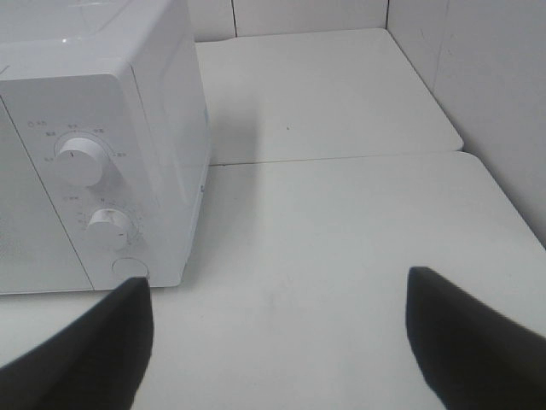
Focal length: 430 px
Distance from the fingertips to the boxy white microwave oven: 26.7 centimeters.
